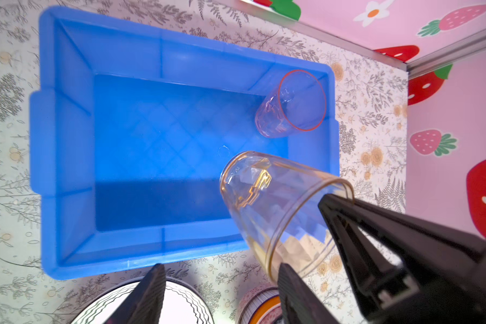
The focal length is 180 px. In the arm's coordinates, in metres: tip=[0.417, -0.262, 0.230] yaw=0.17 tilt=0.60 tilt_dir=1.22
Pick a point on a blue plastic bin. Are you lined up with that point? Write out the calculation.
Blue plastic bin: at (144, 105)
Spot straight below the gripper: (178, 209)
Error right in the picture ≈ -0.054 m
Error up in the picture ≈ 0.153 m
Picture right, in the arm's axes = (cos(yaw), sin(yaw)) = (cos(0.17), sin(0.17)) = (0.986, 0.169)
Picture up, in the arm's axes = (-sin(yaw), cos(yaw)) = (-0.169, 0.986)
Move = error right · picture right + error up · picture up = -0.054 · (0.986, 0.169) + 0.153 · (-0.169, 0.986) = (-0.079, 0.142) m
Target = tip + move = (0.417, -0.262) + (-0.079, 0.142) = (0.338, -0.120) m
Distance to move = √((-0.079)² + 0.142²) = 0.162 m
Lined up (within 0.02 m)? 0.162 ≥ 0.02, so no
